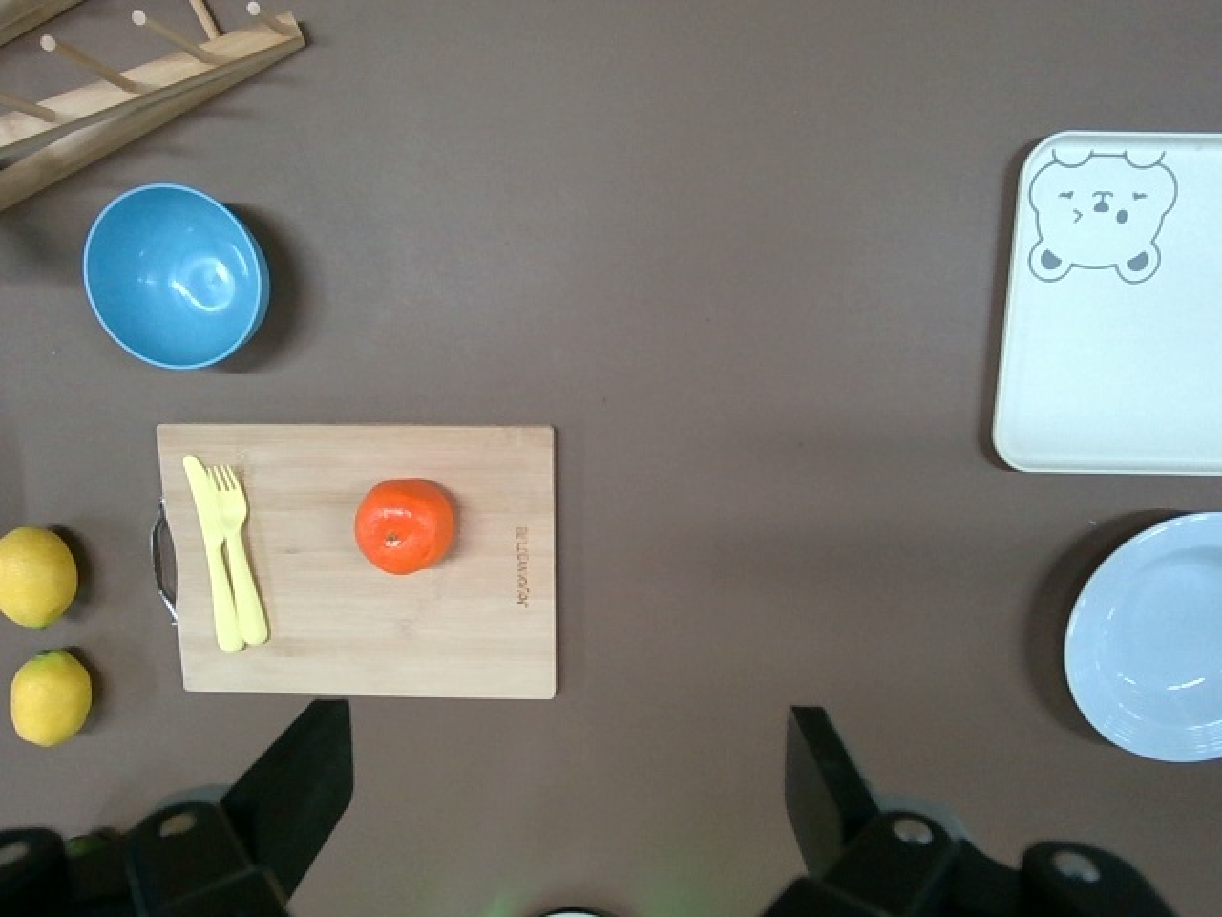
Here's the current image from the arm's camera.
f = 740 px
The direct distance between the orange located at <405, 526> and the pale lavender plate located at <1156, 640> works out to 25.2 inches.
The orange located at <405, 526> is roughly 3.1 inches across.
